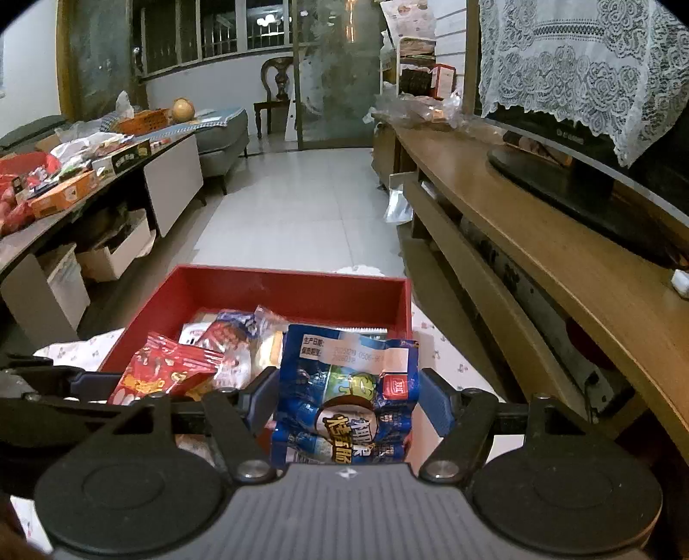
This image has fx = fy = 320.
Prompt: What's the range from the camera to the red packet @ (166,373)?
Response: I'd say 172 mm.

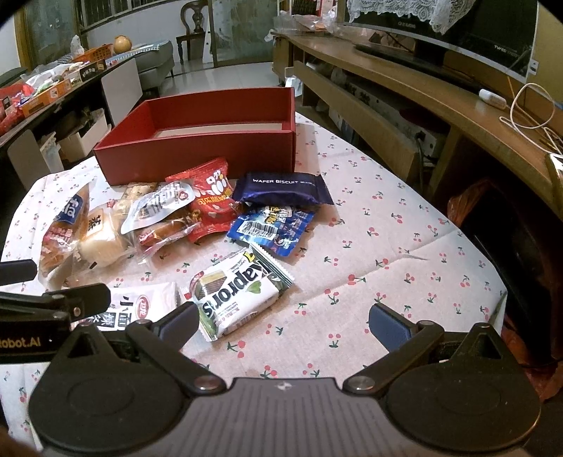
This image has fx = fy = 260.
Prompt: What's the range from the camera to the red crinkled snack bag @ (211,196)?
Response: I'd say 285 mm.

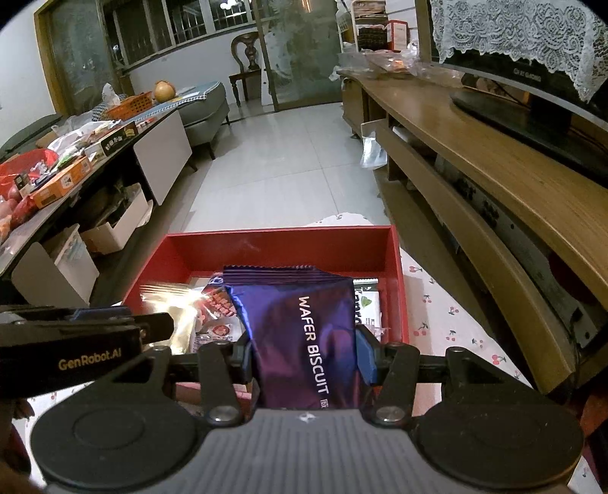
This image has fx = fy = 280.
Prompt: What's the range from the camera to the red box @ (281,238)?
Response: I'd say 316 mm.

